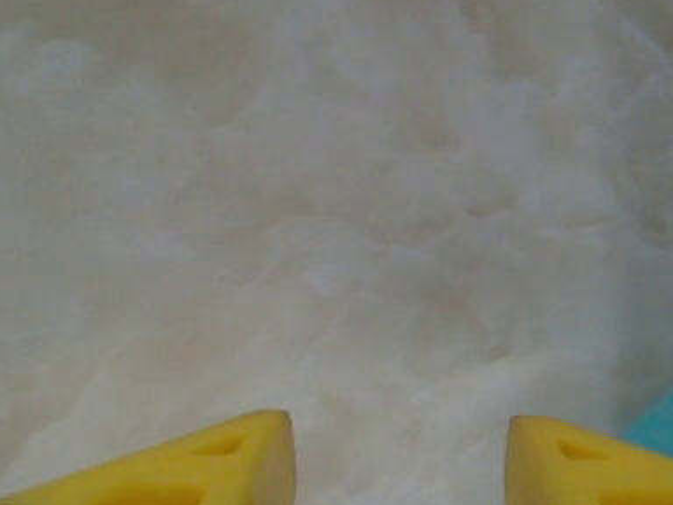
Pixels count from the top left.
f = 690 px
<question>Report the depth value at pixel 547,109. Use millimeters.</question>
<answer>233 mm</answer>
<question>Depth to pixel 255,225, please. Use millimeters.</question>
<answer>187 mm</answer>
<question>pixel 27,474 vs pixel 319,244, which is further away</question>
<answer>pixel 319,244</answer>
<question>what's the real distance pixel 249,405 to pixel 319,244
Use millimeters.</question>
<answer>46 mm</answer>
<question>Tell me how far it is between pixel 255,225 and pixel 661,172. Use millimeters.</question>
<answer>159 mm</answer>
